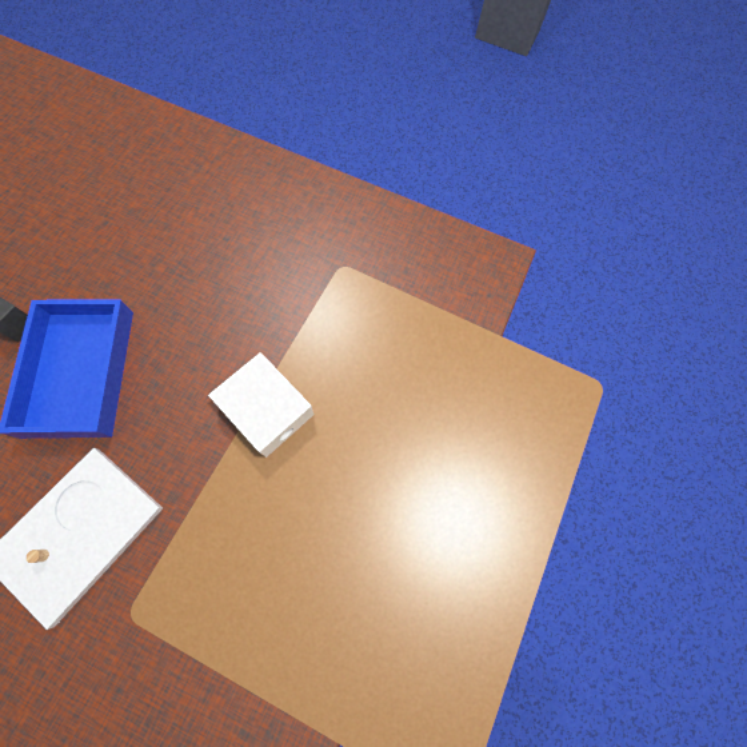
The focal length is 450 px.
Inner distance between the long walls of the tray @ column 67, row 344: 7.7 centimeters
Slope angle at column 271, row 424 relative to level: 0 degrees
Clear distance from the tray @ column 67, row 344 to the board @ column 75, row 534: 1.2 centimeters
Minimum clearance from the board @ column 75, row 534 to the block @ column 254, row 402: 9.8 centimeters
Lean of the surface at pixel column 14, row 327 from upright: 0 degrees
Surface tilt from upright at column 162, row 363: 90 degrees
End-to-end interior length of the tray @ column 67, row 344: 12.5 centimeters
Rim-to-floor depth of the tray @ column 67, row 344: 2.3 centimeters
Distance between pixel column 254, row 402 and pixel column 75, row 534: 19.2 centimeters
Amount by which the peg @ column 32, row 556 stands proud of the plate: 1.3 centimeters
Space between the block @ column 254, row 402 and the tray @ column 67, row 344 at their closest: 9.9 centimeters
